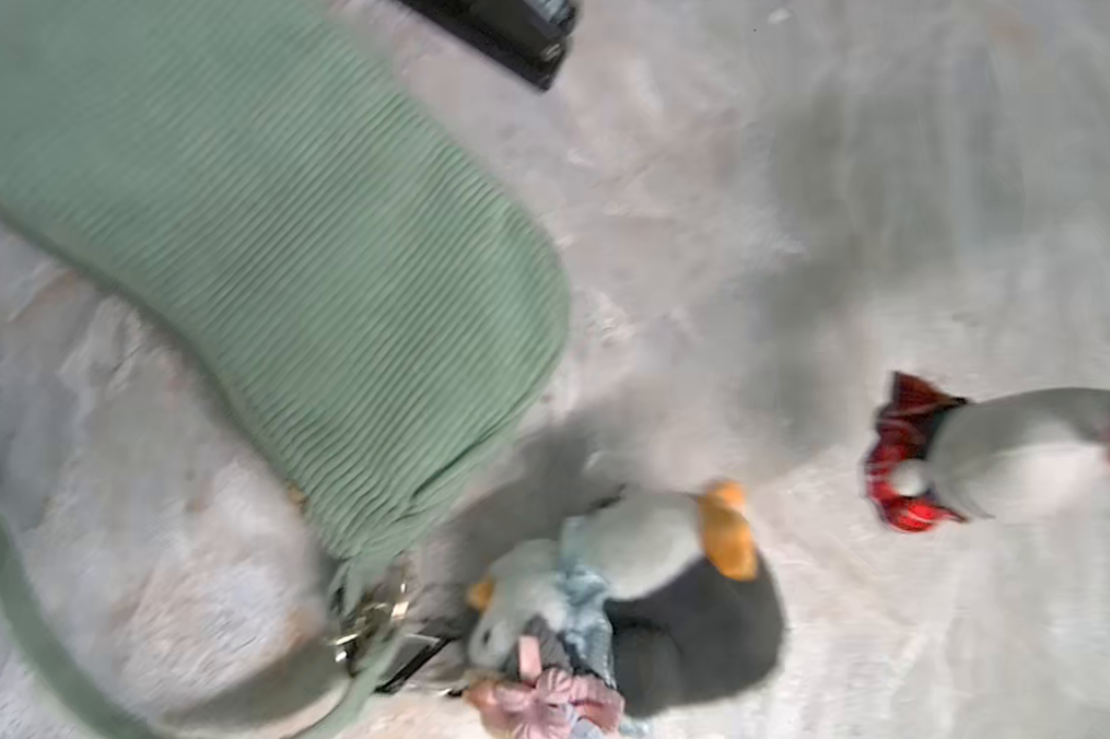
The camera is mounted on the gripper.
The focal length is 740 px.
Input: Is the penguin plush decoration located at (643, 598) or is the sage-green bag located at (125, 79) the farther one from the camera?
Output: the sage-green bag
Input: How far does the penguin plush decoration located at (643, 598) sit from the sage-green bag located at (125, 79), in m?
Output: 0.292 meters
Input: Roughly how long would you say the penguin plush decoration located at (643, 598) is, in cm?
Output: 11.4 centimeters
